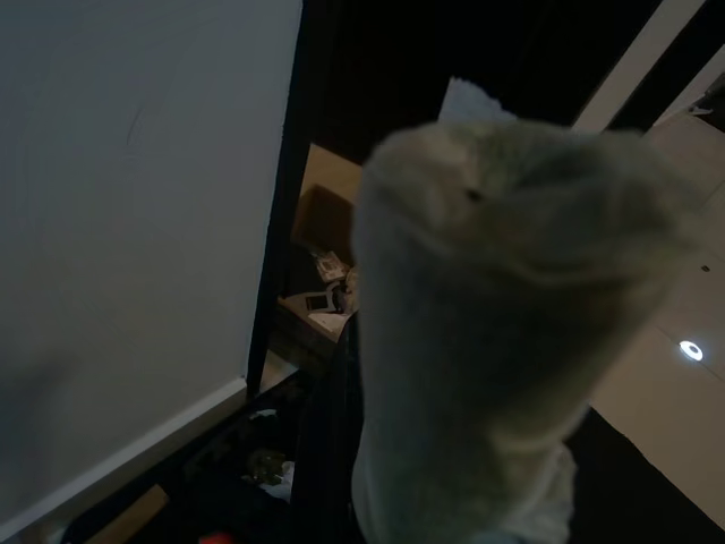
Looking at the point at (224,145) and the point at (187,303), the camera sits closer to the point at (224,145).
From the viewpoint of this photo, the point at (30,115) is 24 centimeters away.
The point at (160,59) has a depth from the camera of 27 centimeters.
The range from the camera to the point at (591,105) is 92 centimeters.
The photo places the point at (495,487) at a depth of 8 centimeters.
